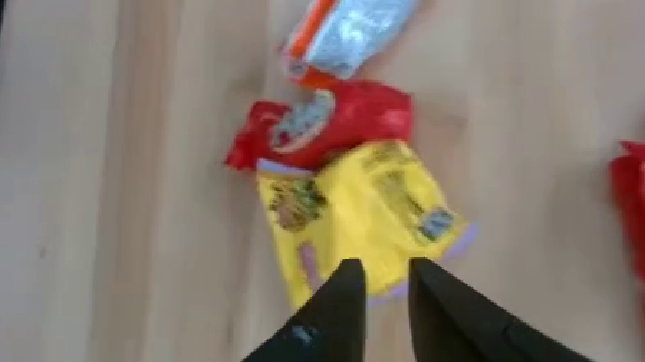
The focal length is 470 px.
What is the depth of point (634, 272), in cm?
17.5
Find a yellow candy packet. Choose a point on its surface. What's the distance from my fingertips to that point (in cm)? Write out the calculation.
Where the fingertips would meet: pixel (397, 284), depth ~ 10.9 cm
Yellow candy packet: pixel (365, 211), depth ~ 17.2 cm
Ahead = object depth - fingertip depth = 17.2 - 10.9 = 6.3 cm
Right of the fingertips ~ -0.6 cm
Down from the fingertips ~ -1.6 cm
Distance = sqrt(ahead**2 + right**2 + down**2) = sqrt(6.3**2 + (-0.6)**2 + (-1.6)**2) = 6.5 cm
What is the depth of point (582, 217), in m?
0.182
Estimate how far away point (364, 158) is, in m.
0.170
